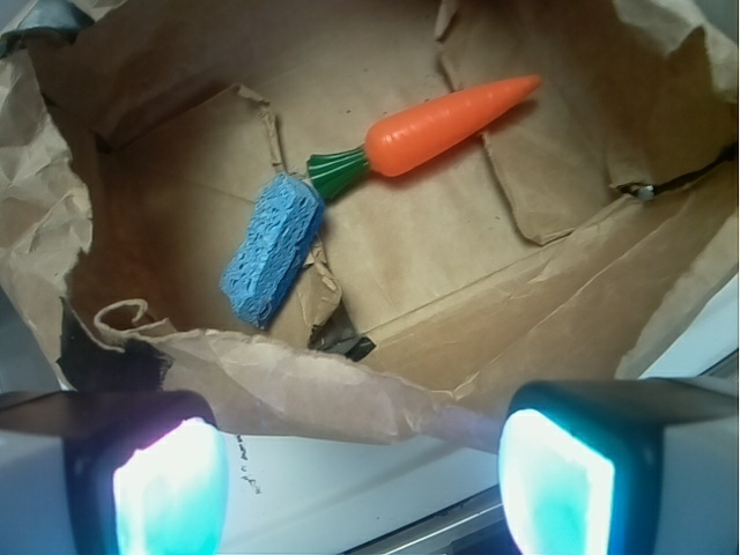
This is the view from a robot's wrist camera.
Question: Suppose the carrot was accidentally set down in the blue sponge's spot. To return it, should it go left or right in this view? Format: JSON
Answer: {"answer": "right"}

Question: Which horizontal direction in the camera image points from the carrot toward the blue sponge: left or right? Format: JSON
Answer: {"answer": "left"}

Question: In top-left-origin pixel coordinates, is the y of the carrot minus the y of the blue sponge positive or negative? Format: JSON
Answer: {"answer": "negative"}

